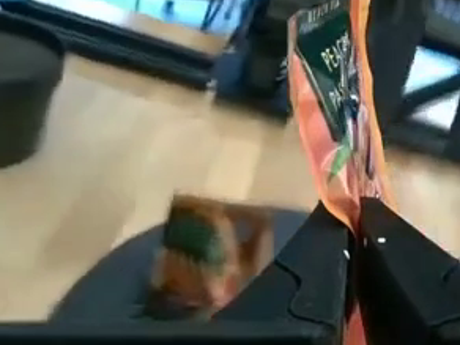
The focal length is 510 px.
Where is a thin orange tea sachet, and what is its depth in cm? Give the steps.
Location: (328, 60)
Opposite edges: (295, 117), (373, 110)
Size in the image = √((373 - 295)² + (117 - 110)²) = 78 px
True size ≈ 1.7 cm
Distance from the camera = focal length × true size / size in the image = 510 × 1.7 / 78 = 11.1 cm
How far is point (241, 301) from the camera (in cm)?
6.4
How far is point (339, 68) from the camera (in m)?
0.108
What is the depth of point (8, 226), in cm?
39.3
